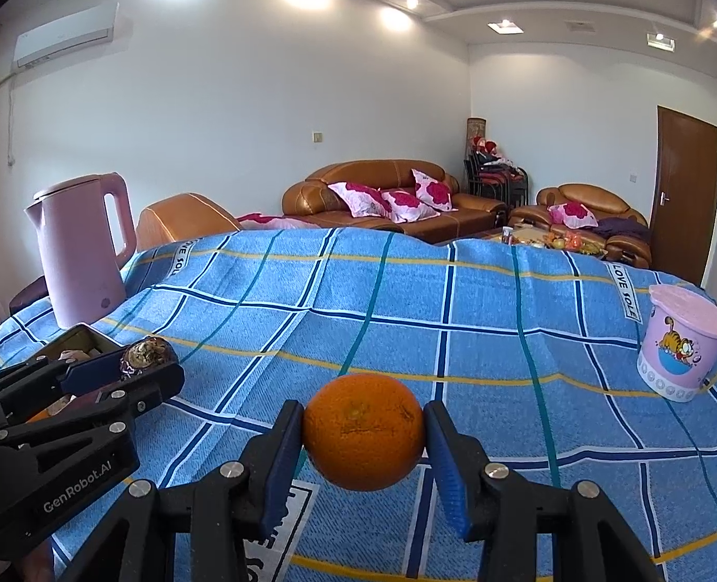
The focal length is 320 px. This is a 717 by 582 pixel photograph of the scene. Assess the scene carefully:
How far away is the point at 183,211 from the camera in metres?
1.138

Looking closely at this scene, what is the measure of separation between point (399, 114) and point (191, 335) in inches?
135.50

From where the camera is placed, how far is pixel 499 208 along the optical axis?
307.9cm

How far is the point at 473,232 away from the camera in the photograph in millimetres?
2744

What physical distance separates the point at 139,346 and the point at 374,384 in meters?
0.134

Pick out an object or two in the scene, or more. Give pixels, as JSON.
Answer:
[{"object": "pink cartoon cup", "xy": [682, 341]}]

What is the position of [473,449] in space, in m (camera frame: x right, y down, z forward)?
(0.033, 0.045, 0.080)

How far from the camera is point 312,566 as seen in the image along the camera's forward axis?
0.110 m

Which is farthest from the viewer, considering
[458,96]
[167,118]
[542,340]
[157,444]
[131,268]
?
[458,96]

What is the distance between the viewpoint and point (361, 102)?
274.3 cm

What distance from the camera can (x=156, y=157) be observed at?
178.3cm

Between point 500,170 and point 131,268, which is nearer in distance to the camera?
point 131,268

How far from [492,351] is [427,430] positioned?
0.189 metres

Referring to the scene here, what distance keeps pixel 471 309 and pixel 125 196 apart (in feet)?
1.833

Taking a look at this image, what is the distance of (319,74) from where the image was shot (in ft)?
7.769

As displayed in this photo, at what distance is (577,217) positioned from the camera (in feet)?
8.312

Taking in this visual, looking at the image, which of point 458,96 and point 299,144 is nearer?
point 299,144

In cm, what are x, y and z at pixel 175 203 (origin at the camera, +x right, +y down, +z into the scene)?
(-77.1, -39.1, 117.3)
